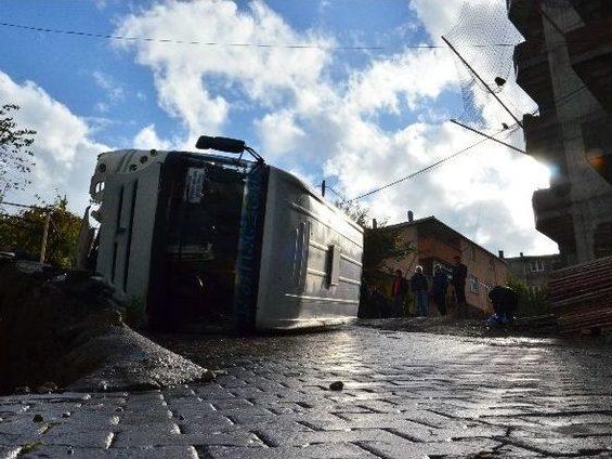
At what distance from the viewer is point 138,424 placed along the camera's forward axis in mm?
2115

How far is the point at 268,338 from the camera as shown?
7244 mm

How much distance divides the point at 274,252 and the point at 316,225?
149 centimetres

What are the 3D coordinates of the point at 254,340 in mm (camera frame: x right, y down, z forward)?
(-747, 1596, 6844)

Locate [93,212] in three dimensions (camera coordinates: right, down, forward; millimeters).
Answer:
(-3776, -298, 8518)

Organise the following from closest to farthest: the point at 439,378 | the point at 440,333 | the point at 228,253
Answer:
the point at 439,378, the point at 228,253, the point at 440,333

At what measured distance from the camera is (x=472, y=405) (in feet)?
8.64

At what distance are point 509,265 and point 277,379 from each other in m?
56.4

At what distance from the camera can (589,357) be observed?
5.64 metres

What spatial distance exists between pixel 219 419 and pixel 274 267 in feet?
15.2

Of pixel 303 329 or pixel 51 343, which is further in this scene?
pixel 303 329

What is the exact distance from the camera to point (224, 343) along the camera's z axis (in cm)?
640

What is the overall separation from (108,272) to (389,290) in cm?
2154

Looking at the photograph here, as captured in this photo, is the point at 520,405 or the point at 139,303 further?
the point at 139,303

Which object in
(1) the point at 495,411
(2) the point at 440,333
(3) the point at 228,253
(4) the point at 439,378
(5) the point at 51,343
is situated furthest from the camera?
(2) the point at 440,333

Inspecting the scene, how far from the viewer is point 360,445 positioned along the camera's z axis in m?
1.78

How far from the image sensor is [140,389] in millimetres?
3204

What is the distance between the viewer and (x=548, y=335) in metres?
10.0

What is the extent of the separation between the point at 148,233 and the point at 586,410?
6024 mm

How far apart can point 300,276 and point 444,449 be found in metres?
5.87

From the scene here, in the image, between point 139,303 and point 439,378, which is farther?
point 139,303

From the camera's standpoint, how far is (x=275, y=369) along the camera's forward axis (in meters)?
4.41

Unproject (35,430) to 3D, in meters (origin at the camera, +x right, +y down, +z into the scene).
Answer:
(-1.10, 0.82, 1.95)
